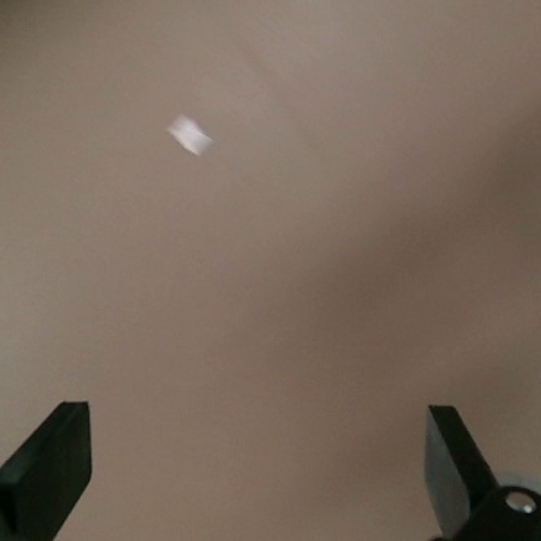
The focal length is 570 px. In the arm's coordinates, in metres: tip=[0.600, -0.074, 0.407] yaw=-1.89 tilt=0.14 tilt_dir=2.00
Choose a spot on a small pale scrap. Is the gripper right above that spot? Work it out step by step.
Small pale scrap: at (191, 137)
Where the gripper would land: (327, 191)
Gap right in the image ≈ -0.132 m
Gap up in the image ≈ 0.055 m
Image right, in the arm's axes = (cos(yaw), sin(yaw)) = (cos(-1.89), sin(-1.89)) = (-0.314, -0.949)
Image up, in the arm's axes = (-sin(yaw), cos(yaw)) = (0.949, -0.314)
Move = gap right × image right + gap up × image up = -0.132 × (-0.314, -0.949) + 0.055 × (0.949, -0.314) = (0.094, 0.108) m
Goal = tip + move = (0.600, -0.074) + (0.094, 0.108) = (0.694, 0.034) m
Length of the move = √(0.094² + 0.108²) = 0.143 m
Lined up (within 0.02 m)? 0.143 ≥ 0.02, so no
